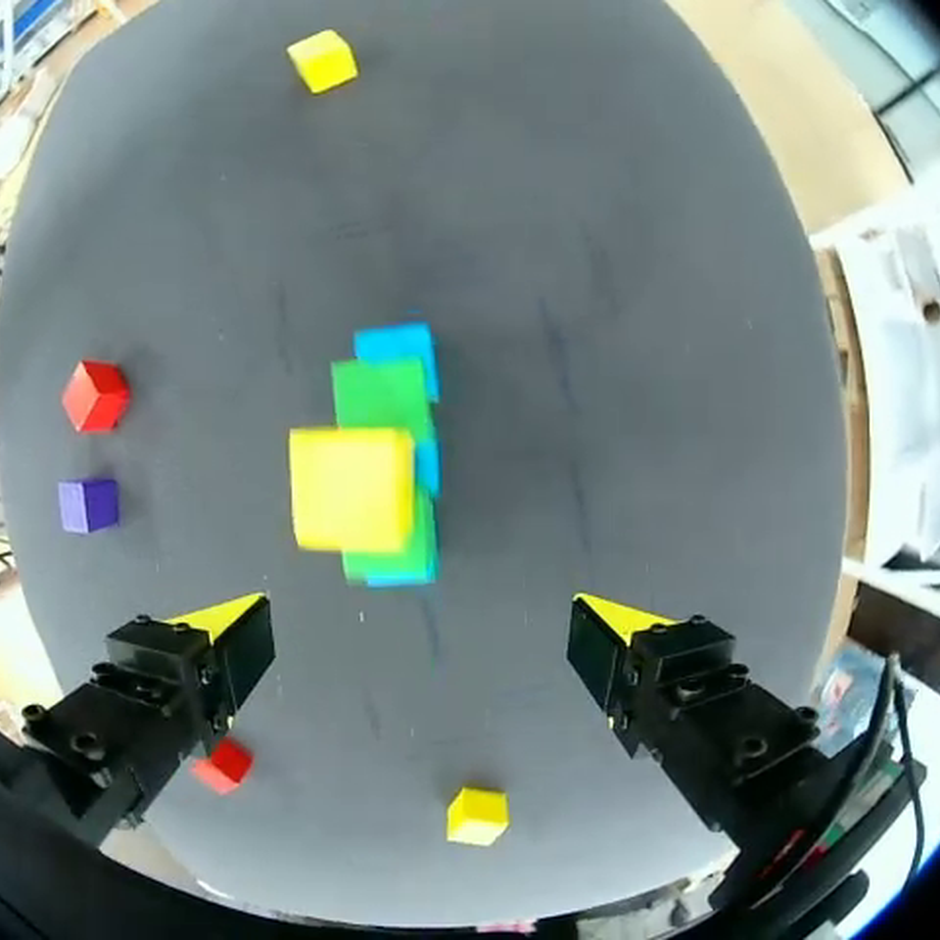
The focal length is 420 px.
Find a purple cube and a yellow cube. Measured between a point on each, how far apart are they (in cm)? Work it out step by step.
Purple cube: at (91, 500), depth: about 18.1 cm
Yellow cube: at (351, 474), depth: about 10.6 cm
Gap across the image: about 18.3 cm
Depth gap = 18.1 - 10.6 = 7.5 cm
Distance = sqrt(gap across the image^2 + depth gap^2) = sqrt(18.3^2 + 7.5^2) = 19.8 cm
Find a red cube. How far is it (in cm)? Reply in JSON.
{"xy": [98, 392], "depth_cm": 17.2}
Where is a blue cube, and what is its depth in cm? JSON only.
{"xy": [380, 343], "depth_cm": 16.1}
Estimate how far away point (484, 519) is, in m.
0.194
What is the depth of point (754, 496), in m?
0.185
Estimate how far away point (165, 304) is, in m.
0.195
